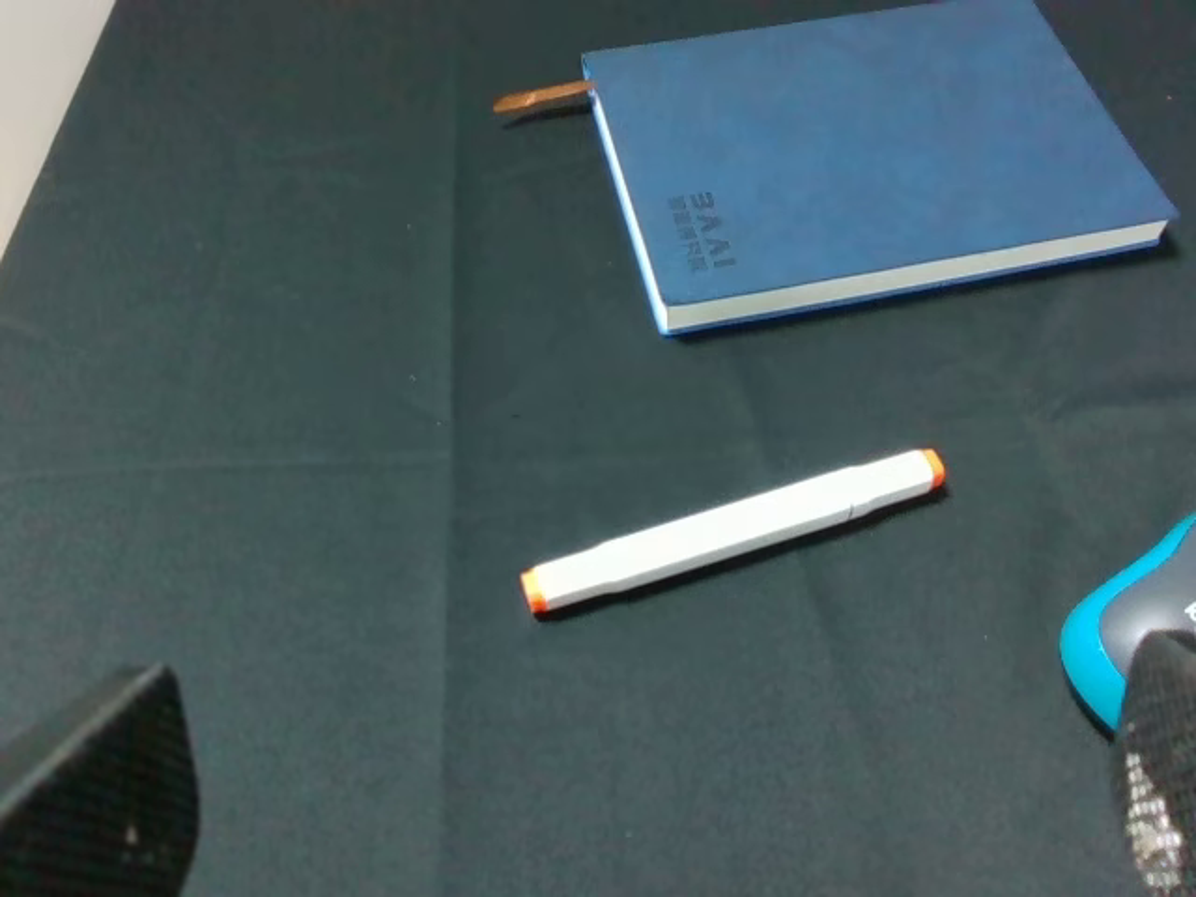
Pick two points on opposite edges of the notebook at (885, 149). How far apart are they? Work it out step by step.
Physical span ≈ 21.1 cm
Opposite edges: (617, 195), (1107, 112)
Apparent span = √((1107 - 617)² + (195 - 112)²) = 497 px
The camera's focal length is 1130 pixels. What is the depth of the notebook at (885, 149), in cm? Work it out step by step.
Distance = focal length · physical span / apparent span = 1130 · 21.1 / 497 = 48.0 cm
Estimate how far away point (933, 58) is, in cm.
50.3
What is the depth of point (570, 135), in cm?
51.0
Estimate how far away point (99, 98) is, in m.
0.529
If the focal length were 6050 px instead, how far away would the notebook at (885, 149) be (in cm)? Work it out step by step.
Distance = focal length · physical span / apparent span = 6050 · 21.1 / 497 = 256.9 cm
